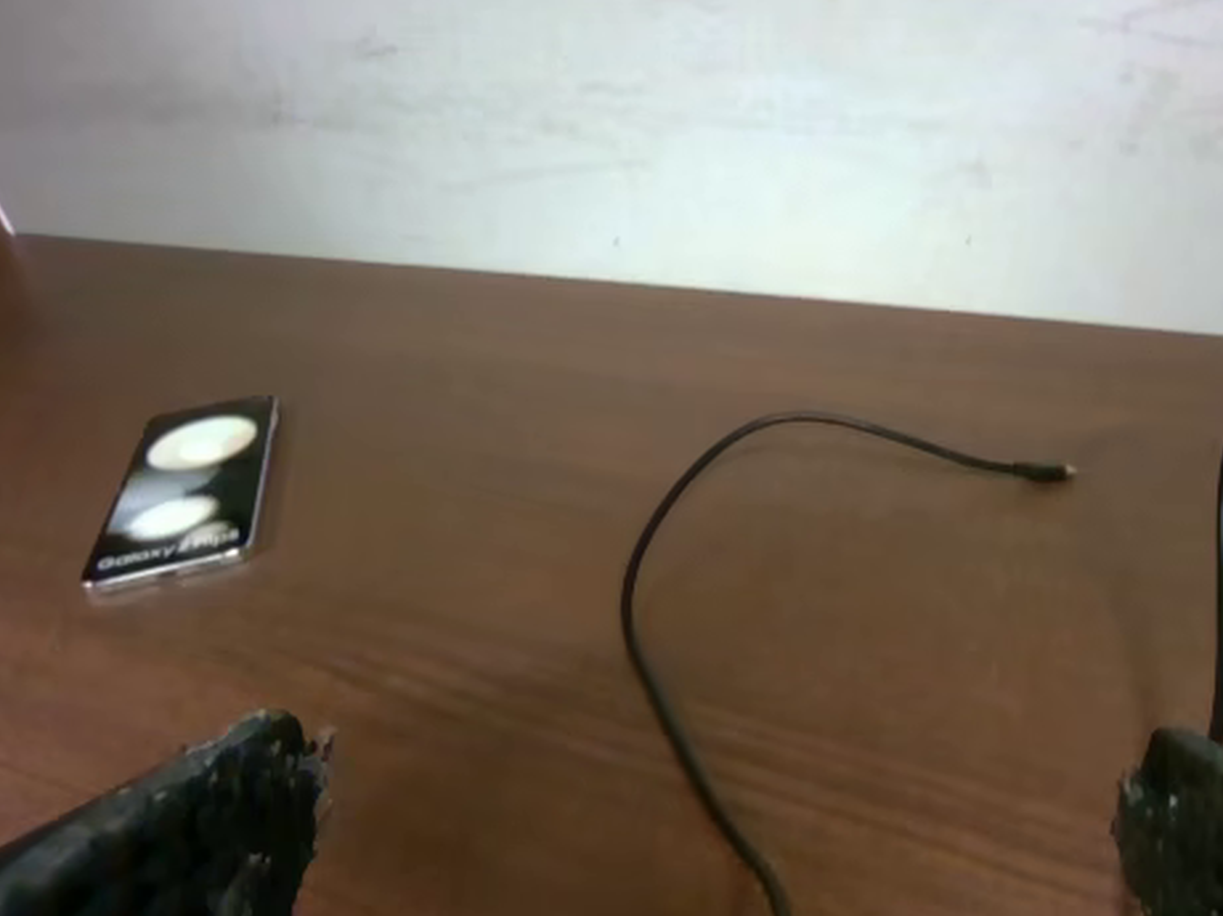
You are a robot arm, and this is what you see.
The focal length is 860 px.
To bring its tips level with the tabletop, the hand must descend 16cm.
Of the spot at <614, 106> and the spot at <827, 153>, the spot at <827, 153> is lower.
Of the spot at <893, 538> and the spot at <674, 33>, the spot at <674, 33> is higher.
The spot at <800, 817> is 0cm above the tabletop.
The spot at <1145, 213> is 8cm above the tabletop.
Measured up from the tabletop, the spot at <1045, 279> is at 3cm.
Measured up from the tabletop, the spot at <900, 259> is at 3cm.
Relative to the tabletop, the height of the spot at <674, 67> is 16cm.
